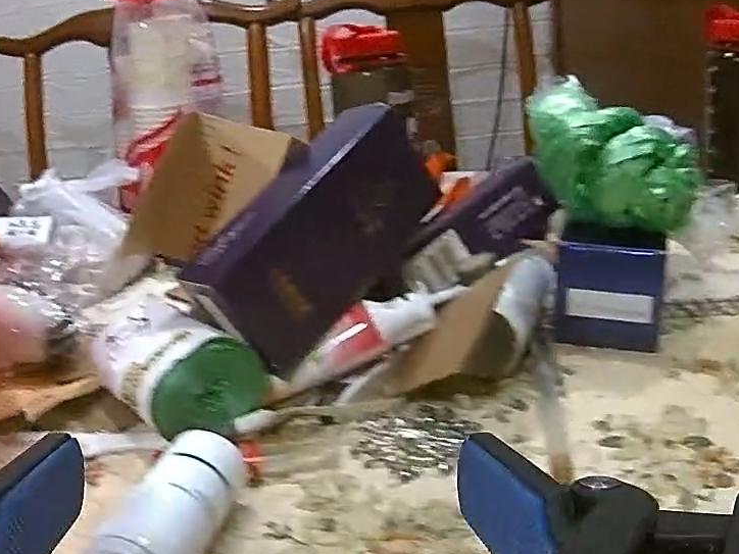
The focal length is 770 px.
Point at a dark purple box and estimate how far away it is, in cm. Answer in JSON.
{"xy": [312, 235], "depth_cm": 35.2}
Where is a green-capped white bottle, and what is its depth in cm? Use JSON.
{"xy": [180, 367], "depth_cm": 32.4}
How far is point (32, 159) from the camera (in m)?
1.196
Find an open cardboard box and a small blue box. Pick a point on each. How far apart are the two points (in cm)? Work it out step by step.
Open cardboard box: pixel (202, 183), depth ≈ 39.8 cm
Small blue box: pixel (608, 290), depth ≈ 36.3 cm
Gap across the image ≈ 21.5 cm
Depth gap = 39.8 - 36.3 = 3.5 cm
Distance = √(gap across the image² + depth gap²) = √(21.5² + 3.5²) = 21.8 cm
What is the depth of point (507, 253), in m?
0.415
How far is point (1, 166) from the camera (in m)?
1.589
